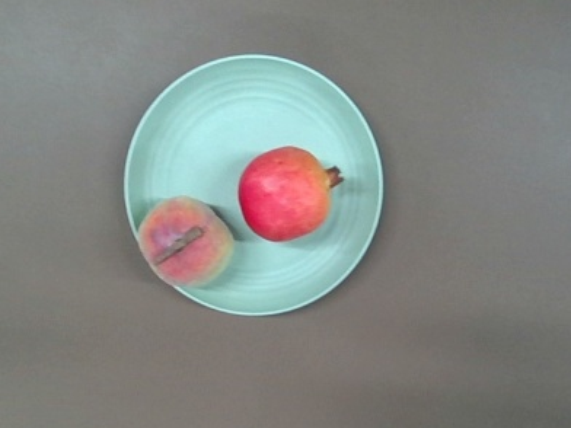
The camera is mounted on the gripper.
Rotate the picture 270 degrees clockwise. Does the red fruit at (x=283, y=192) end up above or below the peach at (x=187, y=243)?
above
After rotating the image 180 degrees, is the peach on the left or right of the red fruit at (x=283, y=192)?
right
